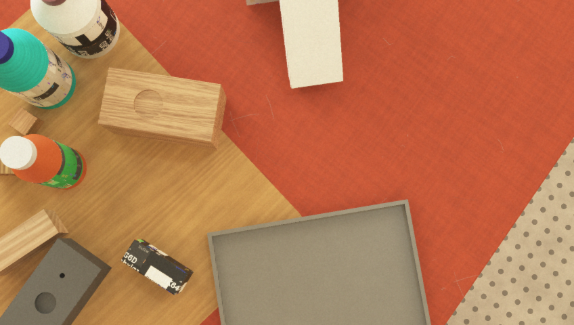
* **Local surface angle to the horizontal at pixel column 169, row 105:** 0 degrees
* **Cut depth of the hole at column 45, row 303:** 0.7 cm
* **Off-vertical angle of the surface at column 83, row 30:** 2 degrees
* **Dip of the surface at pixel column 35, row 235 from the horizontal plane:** 0 degrees
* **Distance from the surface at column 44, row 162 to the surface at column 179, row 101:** 14.8 cm
